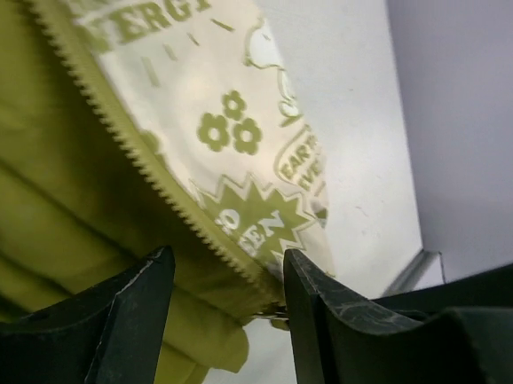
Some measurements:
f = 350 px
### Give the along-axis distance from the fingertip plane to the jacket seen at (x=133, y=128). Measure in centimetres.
2.1 centimetres

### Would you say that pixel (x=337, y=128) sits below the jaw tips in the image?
No

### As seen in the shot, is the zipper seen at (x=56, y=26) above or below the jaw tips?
Above

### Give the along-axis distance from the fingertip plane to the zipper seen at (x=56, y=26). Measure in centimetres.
3.4 centimetres

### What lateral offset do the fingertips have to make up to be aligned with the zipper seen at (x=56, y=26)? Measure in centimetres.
Left: 5.3 centimetres

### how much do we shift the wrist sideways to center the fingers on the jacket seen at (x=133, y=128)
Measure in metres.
Left: 0.033 metres

